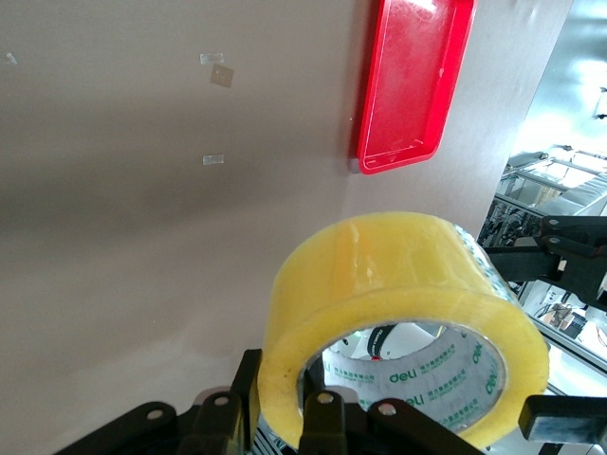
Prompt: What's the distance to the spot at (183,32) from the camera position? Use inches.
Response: Close to 16.7 in.

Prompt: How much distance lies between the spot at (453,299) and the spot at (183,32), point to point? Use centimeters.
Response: Close to 44.1 cm.

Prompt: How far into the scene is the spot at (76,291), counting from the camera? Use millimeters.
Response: 479 mm, roughly.

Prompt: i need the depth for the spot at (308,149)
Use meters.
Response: The spot at (308,149) sits about 0.631 m away.

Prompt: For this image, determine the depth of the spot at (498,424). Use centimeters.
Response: Approximately 15.2 cm.

